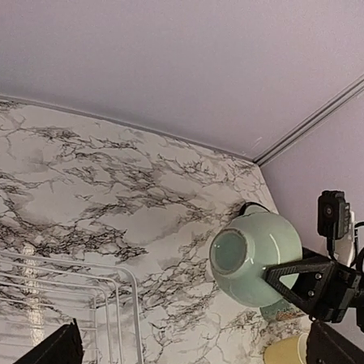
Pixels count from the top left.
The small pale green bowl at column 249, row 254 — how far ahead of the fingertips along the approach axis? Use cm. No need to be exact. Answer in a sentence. To be level with the small pale green bowl at column 249, row 254, the gripper must still advance 16 cm.
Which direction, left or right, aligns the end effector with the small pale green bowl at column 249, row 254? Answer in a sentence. In this image, the small pale green bowl at column 249, row 254 sits on the gripper's right.
